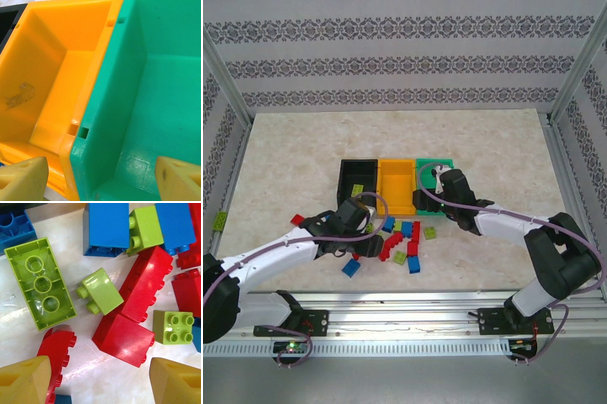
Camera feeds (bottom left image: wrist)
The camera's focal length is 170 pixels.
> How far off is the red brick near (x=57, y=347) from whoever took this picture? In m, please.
0.117 meters
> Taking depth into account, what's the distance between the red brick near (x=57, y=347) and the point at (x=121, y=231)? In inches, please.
3.9 inches
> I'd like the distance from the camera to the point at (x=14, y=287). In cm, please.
13.8 centimeters
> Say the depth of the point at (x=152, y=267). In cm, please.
13.5 centimeters
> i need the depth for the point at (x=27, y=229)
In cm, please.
12.2 centimeters
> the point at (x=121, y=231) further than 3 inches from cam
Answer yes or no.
yes
